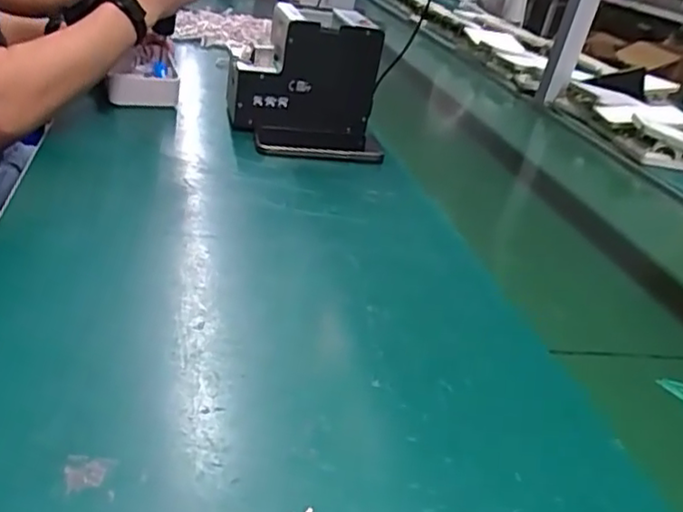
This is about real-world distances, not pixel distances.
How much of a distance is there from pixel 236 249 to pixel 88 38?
0.436 metres

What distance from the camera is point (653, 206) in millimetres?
1016

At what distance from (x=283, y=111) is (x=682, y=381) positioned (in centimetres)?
54.8

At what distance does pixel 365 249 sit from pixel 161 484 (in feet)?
1.056

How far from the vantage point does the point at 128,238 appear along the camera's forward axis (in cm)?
58.0

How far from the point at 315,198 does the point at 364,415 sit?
0.334 metres

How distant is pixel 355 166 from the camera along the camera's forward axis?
2.633 feet

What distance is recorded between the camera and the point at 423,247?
2.000ft

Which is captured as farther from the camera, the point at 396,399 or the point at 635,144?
the point at 635,144

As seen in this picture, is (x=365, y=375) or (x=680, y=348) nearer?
(x=365, y=375)

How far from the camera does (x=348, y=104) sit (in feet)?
2.795

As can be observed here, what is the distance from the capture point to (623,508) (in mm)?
379

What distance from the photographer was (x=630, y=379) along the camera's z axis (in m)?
0.535

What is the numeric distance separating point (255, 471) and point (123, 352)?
5.33 inches

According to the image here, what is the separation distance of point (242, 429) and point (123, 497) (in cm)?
8.0

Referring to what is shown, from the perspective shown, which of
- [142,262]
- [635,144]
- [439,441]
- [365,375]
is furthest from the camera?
[635,144]

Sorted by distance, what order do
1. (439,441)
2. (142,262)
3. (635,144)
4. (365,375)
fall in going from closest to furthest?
(439,441), (365,375), (142,262), (635,144)

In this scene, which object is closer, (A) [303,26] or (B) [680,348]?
(B) [680,348]

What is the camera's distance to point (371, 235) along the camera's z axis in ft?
2.060

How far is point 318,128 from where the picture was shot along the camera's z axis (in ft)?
2.800

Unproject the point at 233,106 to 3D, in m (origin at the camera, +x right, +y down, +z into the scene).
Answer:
(-0.146, -0.200, 0.856)

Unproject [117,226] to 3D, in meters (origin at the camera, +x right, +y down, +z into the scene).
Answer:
(-0.217, -0.029, 0.599)

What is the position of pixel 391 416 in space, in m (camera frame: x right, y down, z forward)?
(0.031, 0.102, 0.405)
